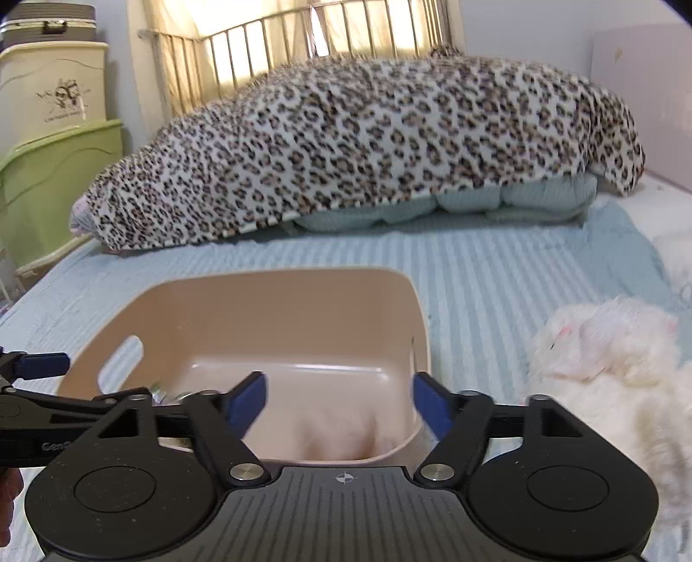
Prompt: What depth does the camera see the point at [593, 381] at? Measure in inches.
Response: Roughly 6.7 in from the viewpoint.

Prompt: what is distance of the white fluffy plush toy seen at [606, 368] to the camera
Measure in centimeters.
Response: That's 16.4 cm.

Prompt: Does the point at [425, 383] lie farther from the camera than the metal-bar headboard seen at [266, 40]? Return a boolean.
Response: False

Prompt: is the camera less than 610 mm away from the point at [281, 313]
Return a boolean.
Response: True

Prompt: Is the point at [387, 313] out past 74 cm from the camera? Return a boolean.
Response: False

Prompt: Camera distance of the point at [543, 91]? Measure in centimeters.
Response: About 41.9 cm.

